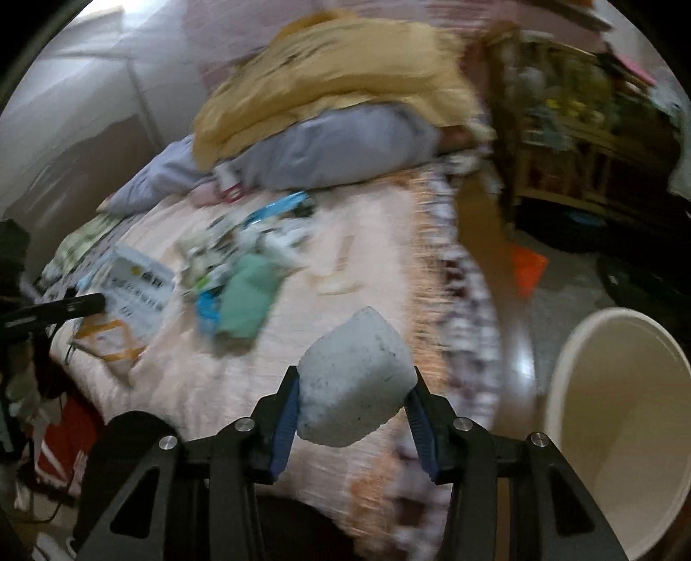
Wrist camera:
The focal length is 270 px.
measured depth of pixel (198, 125) (m): 0.498
range offset pixel (460, 232) behind pixel (427, 424) (m): 0.223
distance from camera to pixel (388, 261) (m): 0.282
pixel (426, 241) camera depth (m): 0.279
distance pixel (460, 232) to pixel (405, 501) (m): 0.291
pixel (512, 177) distance from lens (m): 0.765
measured depth of pixel (405, 501) (m): 0.133
dist pixel (388, 261) to pixel (512, 177) (m): 0.860
